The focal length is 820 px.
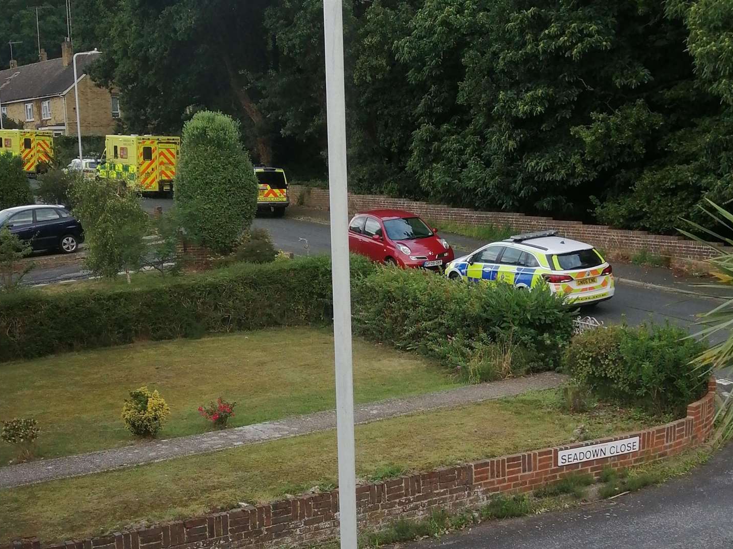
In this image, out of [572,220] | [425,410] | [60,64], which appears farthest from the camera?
[572,220]

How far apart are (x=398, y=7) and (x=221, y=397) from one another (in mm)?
20062

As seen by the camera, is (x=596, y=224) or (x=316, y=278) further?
(x=596, y=224)

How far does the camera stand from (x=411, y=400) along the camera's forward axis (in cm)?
1092

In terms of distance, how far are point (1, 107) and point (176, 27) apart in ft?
13.9

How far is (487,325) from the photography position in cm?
1271

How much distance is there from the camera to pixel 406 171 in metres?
29.5

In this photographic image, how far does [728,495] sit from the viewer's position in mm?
8087

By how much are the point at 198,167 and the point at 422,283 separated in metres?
7.48

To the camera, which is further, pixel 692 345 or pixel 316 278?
pixel 316 278

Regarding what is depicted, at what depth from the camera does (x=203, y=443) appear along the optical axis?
9261 millimetres

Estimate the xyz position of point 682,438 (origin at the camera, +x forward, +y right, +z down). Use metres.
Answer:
(9.10, 3.50, 1.82)

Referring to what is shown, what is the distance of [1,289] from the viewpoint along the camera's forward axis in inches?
536

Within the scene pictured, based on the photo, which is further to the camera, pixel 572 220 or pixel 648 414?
pixel 572 220

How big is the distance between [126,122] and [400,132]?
931 cm

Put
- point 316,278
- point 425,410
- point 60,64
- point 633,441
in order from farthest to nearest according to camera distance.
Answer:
point 60,64 → point 316,278 → point 425,410 → point 633,441

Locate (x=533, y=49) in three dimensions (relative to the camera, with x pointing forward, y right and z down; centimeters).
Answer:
(2356, 479, -647)

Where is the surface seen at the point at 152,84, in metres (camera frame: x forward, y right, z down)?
(21.42, -5.58, -4.97)

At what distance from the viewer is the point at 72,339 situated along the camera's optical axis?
13.5 metres

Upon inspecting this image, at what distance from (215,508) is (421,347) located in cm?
680

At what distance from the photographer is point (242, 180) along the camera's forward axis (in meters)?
19.5

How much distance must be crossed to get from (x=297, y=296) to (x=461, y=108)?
1533 centimetres

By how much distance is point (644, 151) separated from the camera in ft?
76.1
